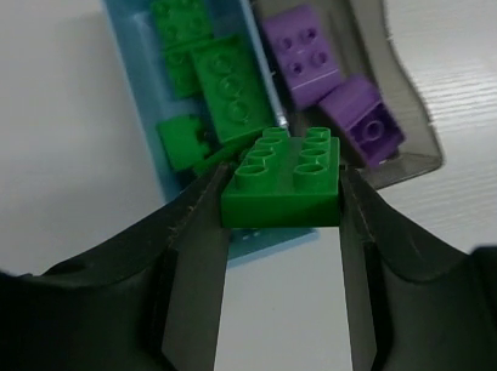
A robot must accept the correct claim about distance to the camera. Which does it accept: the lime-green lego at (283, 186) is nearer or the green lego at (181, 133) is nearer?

the lime-green lego is nearer

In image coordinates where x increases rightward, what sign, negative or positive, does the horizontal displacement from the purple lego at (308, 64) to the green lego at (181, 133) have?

negative

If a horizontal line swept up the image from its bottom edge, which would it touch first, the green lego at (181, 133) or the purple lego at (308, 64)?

the green lego

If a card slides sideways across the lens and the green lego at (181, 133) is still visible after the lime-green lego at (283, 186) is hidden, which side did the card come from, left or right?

right

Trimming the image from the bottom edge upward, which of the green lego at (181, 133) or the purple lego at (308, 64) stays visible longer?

the purple lego

